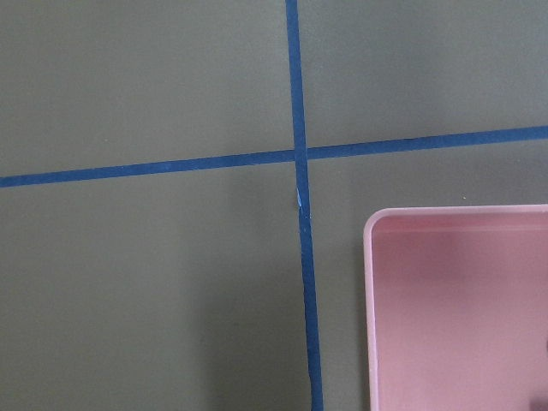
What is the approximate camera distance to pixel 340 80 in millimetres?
337

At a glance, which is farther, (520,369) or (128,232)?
(128,232)

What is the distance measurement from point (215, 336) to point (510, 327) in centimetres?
23.3

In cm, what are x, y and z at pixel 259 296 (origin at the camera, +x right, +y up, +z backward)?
(-1.3, -7.8, -33.3)

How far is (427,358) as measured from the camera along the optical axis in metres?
0.31

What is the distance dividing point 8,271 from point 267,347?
9.99 inches

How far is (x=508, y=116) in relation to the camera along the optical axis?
0.31 m

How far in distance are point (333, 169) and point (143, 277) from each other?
191 mm

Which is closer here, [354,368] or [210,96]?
[354,368]

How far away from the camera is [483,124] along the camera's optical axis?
1.039 ft

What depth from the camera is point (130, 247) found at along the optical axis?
353mm

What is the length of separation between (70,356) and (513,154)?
0.41m

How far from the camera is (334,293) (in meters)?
0.32

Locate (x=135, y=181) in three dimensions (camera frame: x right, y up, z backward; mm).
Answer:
(-126, 21, -358)

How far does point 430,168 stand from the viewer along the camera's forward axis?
0.32 metres

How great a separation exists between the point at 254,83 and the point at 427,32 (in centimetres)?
15.1

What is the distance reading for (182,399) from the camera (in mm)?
335

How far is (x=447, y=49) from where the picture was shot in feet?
1.07

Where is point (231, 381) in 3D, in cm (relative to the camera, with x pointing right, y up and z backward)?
(-3.6, -14.8, -33.0)

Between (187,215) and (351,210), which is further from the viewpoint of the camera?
(187,215)

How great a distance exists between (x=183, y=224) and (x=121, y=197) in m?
0.07
